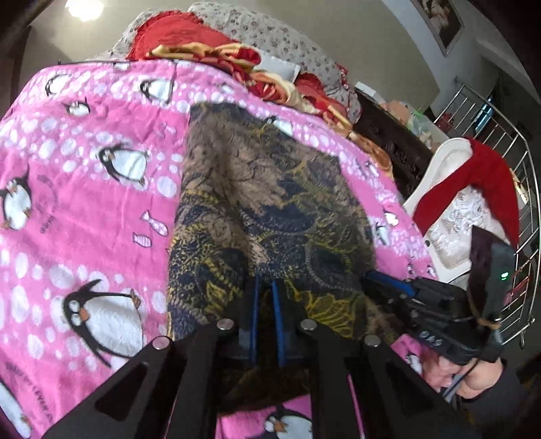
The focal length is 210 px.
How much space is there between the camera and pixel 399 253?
1.099ft

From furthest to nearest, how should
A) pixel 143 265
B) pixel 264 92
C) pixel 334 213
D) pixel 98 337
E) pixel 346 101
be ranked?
pixel 346 101
pixel 264 92
pixel 334 213
pixel 143 265
pixel 98 337

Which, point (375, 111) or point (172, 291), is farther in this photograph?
point (375, 111)

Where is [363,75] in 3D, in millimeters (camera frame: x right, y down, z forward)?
(770, -1179, 1090)

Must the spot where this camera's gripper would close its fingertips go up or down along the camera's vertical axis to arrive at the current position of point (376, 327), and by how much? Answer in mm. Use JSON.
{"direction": "down", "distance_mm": 43}

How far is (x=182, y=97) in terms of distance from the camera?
0.710 ft

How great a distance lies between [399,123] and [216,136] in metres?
1.30

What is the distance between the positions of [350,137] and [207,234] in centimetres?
64.3

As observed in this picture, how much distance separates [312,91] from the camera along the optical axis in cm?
81.1

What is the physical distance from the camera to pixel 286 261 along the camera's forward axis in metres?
0.14

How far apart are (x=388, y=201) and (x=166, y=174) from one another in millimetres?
456

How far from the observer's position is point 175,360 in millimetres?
60

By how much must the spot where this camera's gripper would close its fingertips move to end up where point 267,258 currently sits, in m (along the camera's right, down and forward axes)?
(0.004, -0.017, 0.002)

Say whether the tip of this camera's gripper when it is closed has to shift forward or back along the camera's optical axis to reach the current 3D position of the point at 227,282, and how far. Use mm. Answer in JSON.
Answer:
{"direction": "back", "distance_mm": 26}

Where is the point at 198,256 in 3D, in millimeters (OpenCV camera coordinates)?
(-33, 13, 104)

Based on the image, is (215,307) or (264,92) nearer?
(215,307)

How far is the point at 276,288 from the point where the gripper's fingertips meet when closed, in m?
0.03

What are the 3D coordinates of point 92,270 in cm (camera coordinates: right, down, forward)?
(-10.2, 2.4, 9.2)

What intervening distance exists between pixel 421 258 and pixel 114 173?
0.63 m

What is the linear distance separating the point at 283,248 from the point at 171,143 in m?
0.17

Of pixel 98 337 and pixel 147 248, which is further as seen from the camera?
pixel 147 248

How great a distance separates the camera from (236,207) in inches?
5.56

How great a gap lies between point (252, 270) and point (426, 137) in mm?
1732

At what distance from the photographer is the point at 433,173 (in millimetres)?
548

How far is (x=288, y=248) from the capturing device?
143 mm

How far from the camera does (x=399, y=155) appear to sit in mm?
988

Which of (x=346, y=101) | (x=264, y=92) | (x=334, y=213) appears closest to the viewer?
(x=334, y=213)
